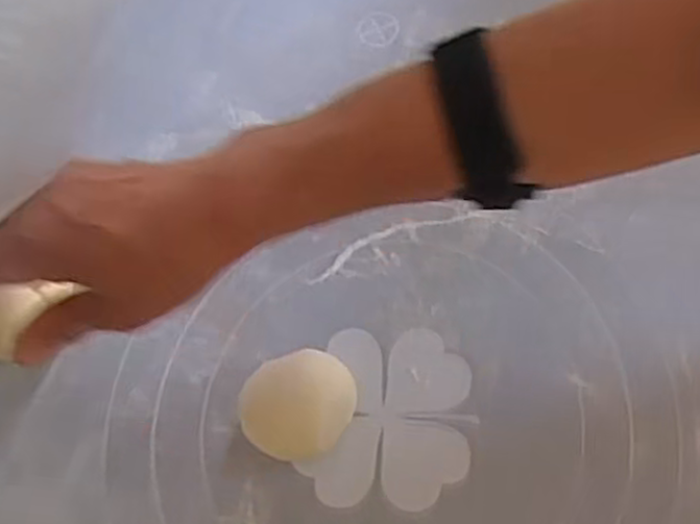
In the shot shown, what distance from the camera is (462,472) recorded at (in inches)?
15.99

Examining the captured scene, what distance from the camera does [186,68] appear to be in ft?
1.643

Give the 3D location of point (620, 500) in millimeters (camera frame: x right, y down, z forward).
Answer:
(137, 121, 386)

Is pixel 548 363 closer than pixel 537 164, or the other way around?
pixel 537 164

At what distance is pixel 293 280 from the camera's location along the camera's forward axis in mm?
453

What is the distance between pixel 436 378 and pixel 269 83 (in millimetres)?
210

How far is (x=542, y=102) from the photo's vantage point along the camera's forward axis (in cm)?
29.0

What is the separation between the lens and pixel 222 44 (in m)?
0.504

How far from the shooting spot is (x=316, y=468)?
418 mm

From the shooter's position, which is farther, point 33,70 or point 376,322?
point 376,322

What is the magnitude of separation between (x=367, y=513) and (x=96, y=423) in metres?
0.151

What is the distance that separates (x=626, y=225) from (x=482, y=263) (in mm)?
86

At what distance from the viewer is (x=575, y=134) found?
0.291 metres

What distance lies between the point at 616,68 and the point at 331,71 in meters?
0.247

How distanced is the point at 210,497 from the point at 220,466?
1.6cm

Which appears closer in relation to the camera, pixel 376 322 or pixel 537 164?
pixel 537 164

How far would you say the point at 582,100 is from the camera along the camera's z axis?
0.931 feet

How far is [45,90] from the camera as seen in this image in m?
0.283

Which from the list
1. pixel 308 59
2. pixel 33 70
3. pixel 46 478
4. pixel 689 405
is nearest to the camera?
pixel 33 70

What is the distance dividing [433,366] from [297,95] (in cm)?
18.8

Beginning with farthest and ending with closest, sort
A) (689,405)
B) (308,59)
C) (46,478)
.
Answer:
(308,59) > (46,478) > (689,405)

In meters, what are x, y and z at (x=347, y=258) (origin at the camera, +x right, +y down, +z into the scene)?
(0.001, -0.002, 0.455)

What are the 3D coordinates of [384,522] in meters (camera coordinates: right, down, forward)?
(0.019, 0.132, 0.406)
